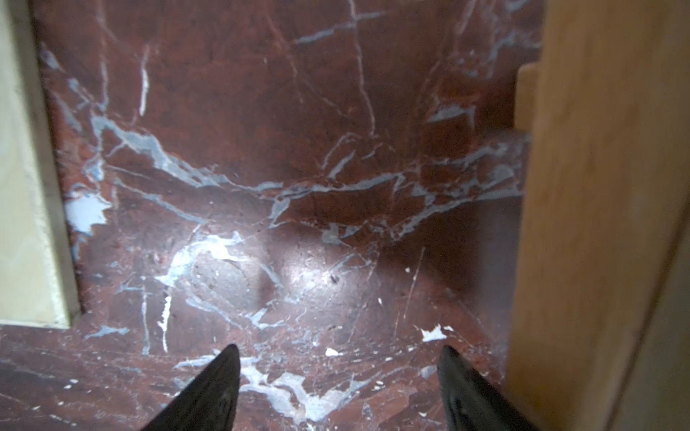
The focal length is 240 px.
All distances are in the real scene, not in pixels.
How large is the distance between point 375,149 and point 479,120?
3.8 centimetres

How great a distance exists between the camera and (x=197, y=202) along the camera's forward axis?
93 millimetres

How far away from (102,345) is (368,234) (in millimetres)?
137

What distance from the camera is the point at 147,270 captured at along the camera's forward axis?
0.103 metres

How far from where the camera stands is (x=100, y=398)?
0.425 feet

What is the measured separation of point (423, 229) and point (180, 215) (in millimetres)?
97

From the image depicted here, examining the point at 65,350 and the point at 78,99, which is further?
the point at 65,350

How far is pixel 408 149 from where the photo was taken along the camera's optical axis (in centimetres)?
8.8

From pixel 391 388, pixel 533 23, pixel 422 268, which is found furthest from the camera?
pixel 391 388

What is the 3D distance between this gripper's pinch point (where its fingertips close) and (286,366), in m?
0.044

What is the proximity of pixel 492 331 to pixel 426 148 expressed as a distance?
91mm

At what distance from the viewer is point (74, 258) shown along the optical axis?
101 mm

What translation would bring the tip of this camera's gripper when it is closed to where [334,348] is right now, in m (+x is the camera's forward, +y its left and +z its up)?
(0.024, 0.002, -0.010)

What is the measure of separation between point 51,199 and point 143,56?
0.207ft

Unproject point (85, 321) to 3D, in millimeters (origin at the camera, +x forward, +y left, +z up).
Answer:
(112, 117, -45)

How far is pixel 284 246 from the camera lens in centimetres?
10.0

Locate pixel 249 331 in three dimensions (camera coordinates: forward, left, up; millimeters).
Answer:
(115, 42, -51)

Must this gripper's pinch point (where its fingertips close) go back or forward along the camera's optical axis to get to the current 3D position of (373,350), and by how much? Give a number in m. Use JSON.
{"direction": "forward", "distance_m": 0.025}

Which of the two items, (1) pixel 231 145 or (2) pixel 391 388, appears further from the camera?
(2) pixel 391 388

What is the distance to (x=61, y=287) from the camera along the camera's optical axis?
3.92 inches

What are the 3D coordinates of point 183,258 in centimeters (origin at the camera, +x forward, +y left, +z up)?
(10.2, 6.4, -1.6)

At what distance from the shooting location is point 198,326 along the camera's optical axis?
4.49 inches

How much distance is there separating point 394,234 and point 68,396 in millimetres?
188

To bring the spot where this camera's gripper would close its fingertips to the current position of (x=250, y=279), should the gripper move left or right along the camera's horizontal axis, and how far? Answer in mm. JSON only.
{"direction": "left", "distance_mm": 38}

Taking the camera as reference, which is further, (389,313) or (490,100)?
(389,313)

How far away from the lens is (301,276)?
105mm

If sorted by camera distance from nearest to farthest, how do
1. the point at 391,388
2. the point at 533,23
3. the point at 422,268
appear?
the point at 533,23
the point at 422,268
the point at 391,388
